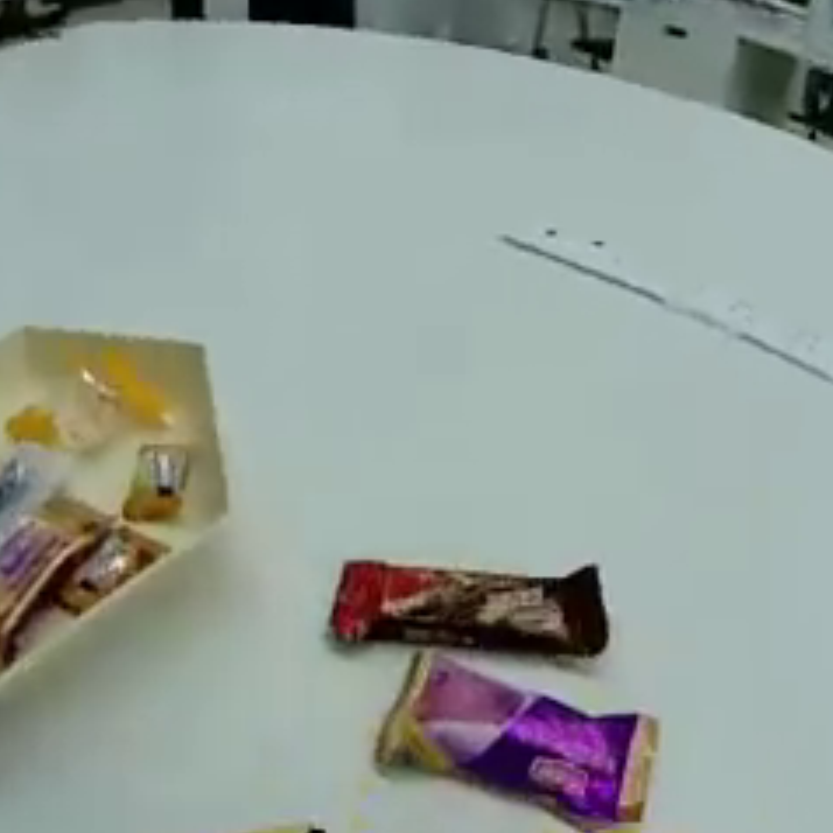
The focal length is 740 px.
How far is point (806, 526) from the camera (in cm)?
31.4
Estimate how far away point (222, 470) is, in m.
0.270
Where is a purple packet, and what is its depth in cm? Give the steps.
Location: (467, 722)
Edges: (395, 704), (647, 778)
Apparent size = sqrt((647 - 395)^2 + (778 - 704)^2) = 263 px
True size: about 8.4 cm
Distance from the camera = focal length * true size / apparent size = 740 * 8.4 / 263 = 23.6 cm
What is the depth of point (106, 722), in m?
0.226
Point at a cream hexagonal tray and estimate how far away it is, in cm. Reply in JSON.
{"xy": [26, 369], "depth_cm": 33.6}
